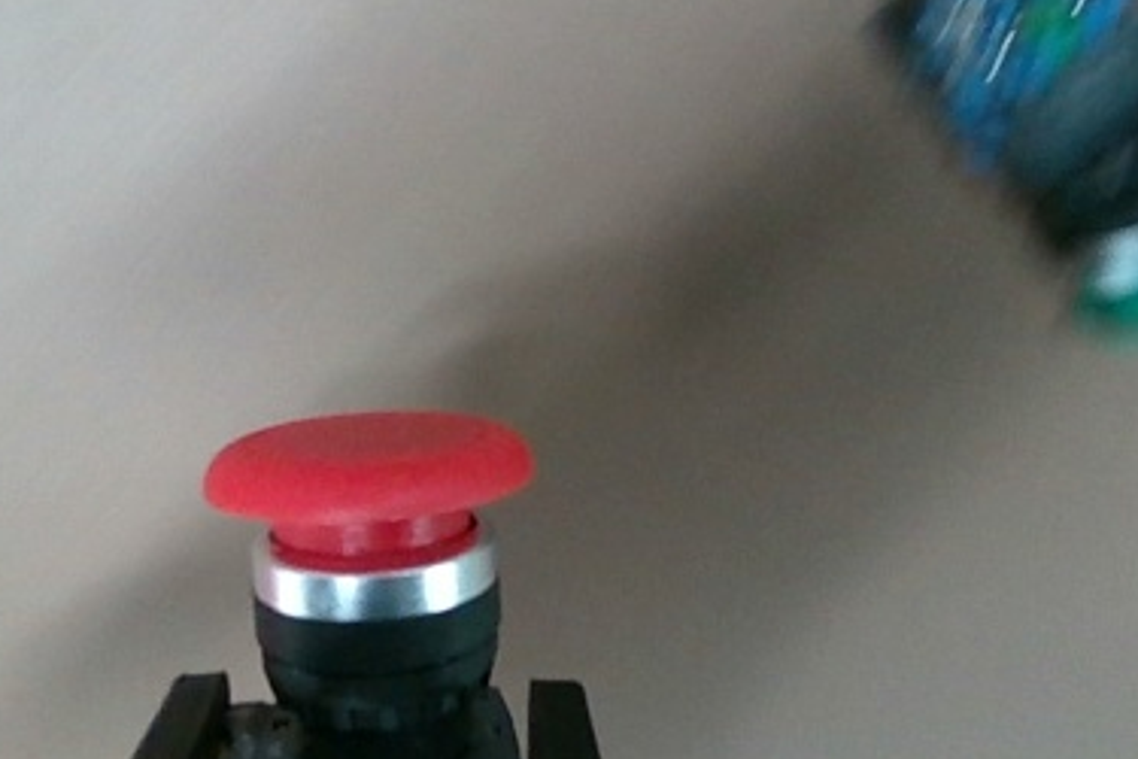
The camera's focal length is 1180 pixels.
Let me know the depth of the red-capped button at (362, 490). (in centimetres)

13.2

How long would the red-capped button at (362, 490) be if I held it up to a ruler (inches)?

1.4

